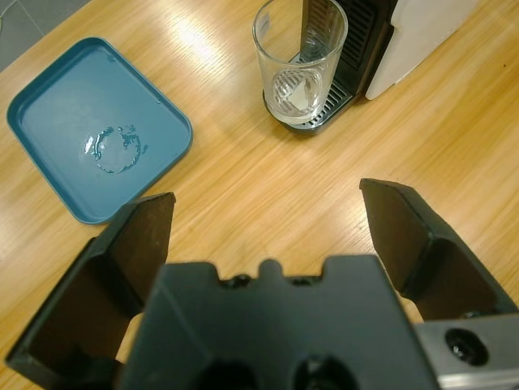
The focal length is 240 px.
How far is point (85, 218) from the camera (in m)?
0.276
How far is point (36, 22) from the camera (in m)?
1.359
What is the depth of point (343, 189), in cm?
26.5
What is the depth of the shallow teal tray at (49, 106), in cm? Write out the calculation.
Actual span ≈ 17.1 cm
Opposite edges: (44, 174), (150, 82)
Span in the image = √((150 − 44)² + (174 − 82)²) = 140 px
Distance from the camera = focal length × actual span / span in the image = 240 × 17.1 / 140 = 29.3 cm
